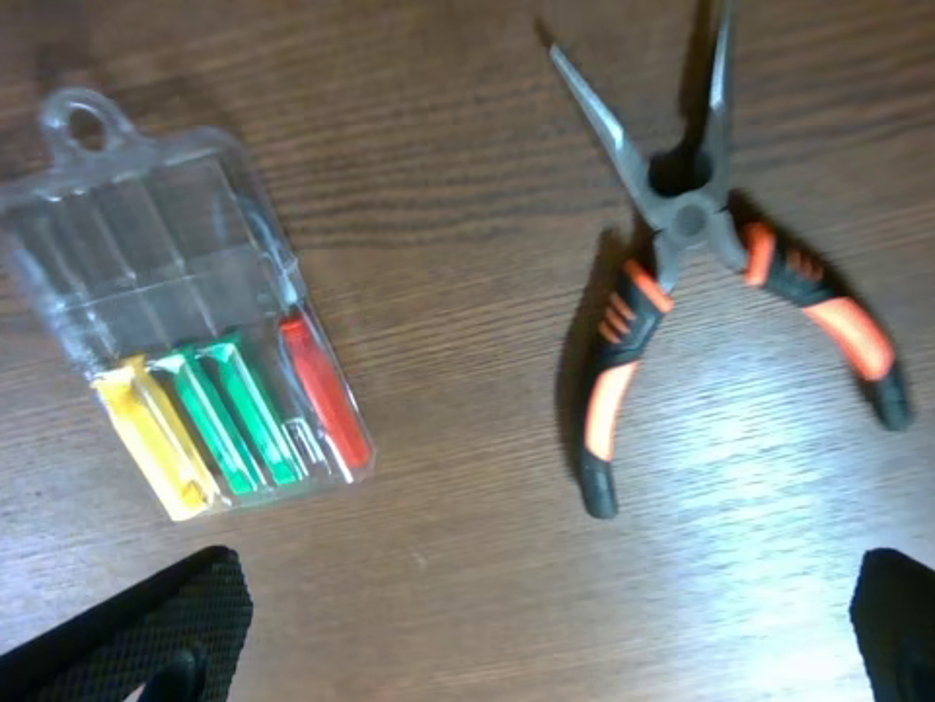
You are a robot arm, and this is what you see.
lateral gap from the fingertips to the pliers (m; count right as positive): 0.041
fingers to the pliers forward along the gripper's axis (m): 0.110
